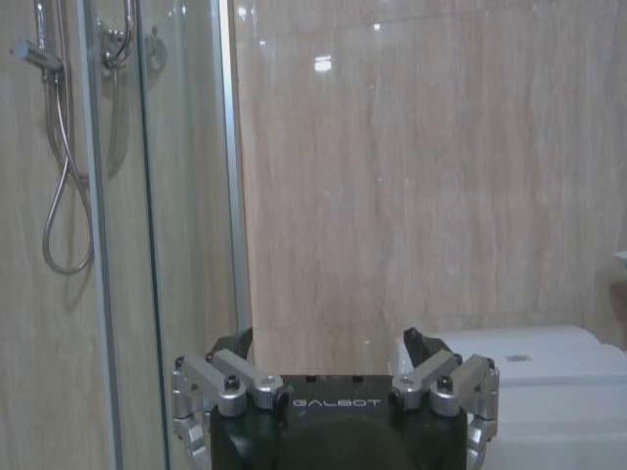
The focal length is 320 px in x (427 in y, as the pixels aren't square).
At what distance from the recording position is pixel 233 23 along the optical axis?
33.97 inches

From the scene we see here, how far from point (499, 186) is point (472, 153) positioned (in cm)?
9.2

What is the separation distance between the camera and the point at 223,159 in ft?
2.781

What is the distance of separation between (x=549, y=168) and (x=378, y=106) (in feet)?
1.473

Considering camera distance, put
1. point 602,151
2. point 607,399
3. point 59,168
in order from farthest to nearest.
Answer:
point 59,168, point 602,151, point 607,399

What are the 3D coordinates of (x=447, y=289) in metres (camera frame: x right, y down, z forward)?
(0.346, 0.097, 0.835)

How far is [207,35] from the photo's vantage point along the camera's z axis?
81.1cm

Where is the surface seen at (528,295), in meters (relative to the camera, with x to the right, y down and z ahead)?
(0.536, 0.104, 0.795)

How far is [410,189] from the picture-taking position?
33.58 inches

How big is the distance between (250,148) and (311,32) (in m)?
0.288

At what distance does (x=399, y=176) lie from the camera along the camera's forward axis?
2.816 feet

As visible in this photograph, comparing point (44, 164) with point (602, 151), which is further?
point (44, 164)

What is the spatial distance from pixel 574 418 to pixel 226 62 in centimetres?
91.3

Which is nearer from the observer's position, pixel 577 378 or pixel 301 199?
pixel 577 378

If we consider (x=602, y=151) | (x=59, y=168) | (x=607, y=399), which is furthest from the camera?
(x=59, y=168)

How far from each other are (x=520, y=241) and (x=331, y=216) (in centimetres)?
48.6

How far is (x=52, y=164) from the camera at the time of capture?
3.018 ft

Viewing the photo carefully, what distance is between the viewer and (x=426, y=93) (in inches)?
33.59

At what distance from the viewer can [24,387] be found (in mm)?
958

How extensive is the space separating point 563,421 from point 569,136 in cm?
57.4

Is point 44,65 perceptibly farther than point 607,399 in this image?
Yes

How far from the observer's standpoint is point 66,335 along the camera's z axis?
94.0cm

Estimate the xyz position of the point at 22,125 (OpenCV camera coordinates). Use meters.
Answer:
(-0.850, -0.249, 0.924)
